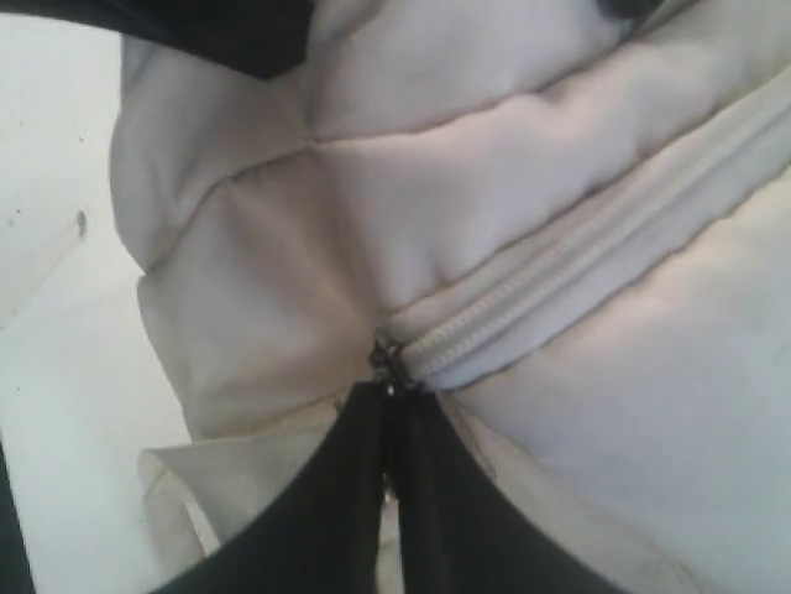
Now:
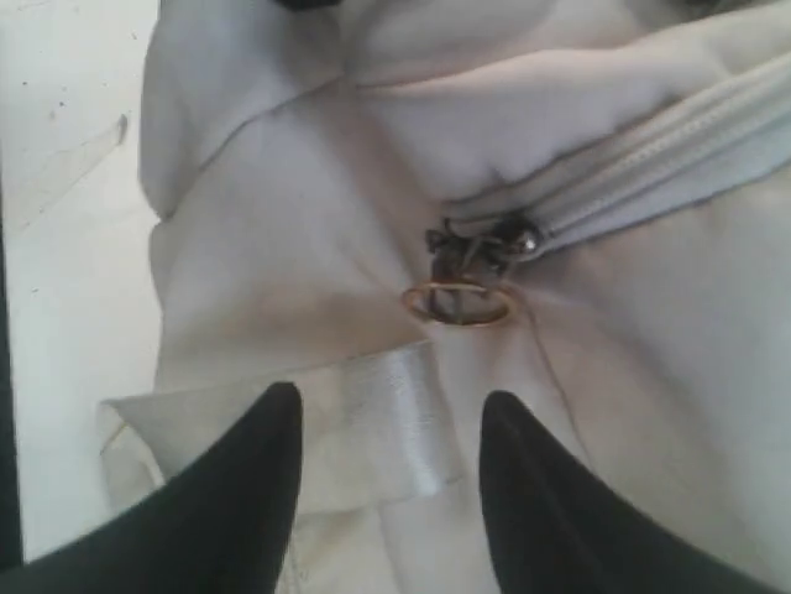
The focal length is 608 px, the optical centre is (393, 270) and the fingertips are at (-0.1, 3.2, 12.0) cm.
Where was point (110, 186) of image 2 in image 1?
[79, 278]
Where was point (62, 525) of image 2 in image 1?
out of view
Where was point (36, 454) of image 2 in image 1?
[52, 540]
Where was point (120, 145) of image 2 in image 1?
[82, 239]
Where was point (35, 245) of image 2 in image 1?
[15, 345]
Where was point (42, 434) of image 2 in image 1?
[58, 519]
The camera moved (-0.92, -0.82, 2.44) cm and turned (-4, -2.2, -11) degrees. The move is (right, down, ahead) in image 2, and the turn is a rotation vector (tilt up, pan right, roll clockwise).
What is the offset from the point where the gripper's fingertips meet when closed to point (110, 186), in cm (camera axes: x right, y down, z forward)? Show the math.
Same point in image 1: (79, 278)
Lens distortion: small
With the camera's turn undone = (79, 278) rotated by (4, 2.2, 11) degrees = (115, 179)
Disparity in y = 179 - 186 = -7 px, too small to triangulate
Depth ≈ 31.7 cm
Right of the camera ≈ -14.6 cm
Down from the camera ≈ -4.4 cm
From the fingertips = (right, down, depth) - fingertips = (-14.6, -4.4, 31.7) - (-0.1, 3.2, 12.0) = (-14.5, -7.6, 19.7) cm
Between the fingers? no
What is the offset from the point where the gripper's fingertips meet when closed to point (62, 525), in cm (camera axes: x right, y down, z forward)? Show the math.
Same point in image 1: out of view, so can't triangulate
Depth ≈ 27.7 cm
Right of the camera ≈ -14.9 cm
Down from the camera ≈ 11.5 cm
From the fingertips = (right, down, depth) - fingertips = (-14.9, 11.5, 27.7) - (-0.1, 3.2, 12.0) = (-14.8, 8.3, 15.7) cm
Between the fingers? no
